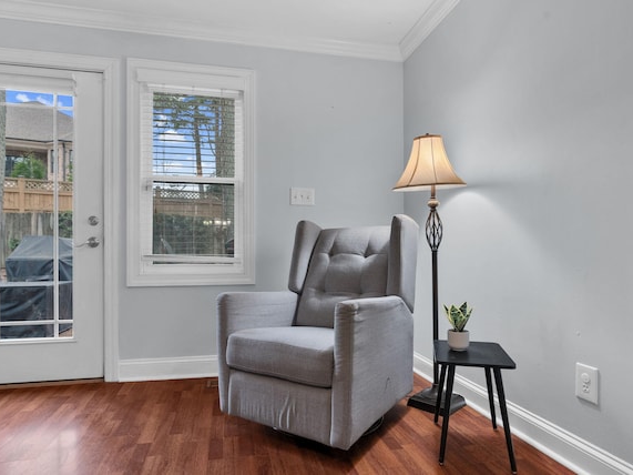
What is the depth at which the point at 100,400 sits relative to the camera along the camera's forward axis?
7.25 ft

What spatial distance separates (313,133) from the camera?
284 centimetres

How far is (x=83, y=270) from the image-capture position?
250cm

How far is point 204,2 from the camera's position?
2.39 meters

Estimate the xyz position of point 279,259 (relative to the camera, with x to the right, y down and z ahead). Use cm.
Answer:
(-24, 14, 277)

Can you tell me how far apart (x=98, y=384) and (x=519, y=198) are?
2495 millimetres

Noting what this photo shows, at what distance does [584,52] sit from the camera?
59.8 inches

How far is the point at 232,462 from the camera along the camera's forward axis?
1.57 metres

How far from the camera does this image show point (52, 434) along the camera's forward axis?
70.4 inches

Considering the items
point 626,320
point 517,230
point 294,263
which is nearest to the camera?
point 626,320

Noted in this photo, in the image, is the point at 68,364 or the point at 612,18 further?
the point at 68,364

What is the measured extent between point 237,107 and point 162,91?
18.7 inches

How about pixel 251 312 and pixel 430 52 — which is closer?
pixel 251 312

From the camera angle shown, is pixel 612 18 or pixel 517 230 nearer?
pixel 612 18

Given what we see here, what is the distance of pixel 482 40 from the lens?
2.08 metres

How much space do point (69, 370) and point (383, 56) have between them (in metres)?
2.88

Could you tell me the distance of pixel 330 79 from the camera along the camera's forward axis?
288cm

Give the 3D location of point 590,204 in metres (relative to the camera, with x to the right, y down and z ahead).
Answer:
(0.96, -0.11, 1.49)

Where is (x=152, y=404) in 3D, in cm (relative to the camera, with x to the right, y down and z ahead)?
(-85, 86, 215)

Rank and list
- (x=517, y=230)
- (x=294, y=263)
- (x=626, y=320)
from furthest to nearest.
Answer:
(x=294, y=263)
(x=517, y=230)
(x=626, y=320)

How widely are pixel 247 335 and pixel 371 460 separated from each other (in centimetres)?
69

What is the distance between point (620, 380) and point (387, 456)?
0.85 metres

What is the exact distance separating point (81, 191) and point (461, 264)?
2.25 m
